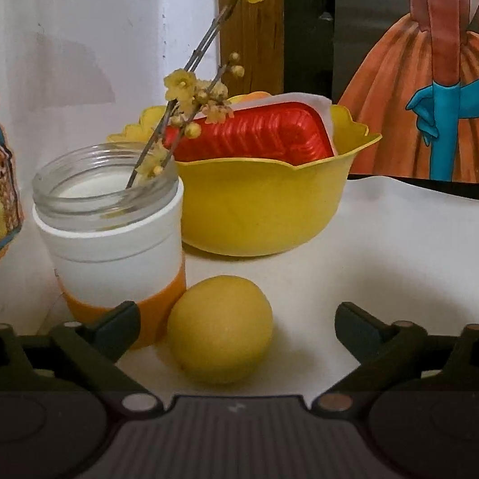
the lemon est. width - 0.057 meters.
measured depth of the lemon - 0.155 meters.
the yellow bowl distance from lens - 0.214 meters.
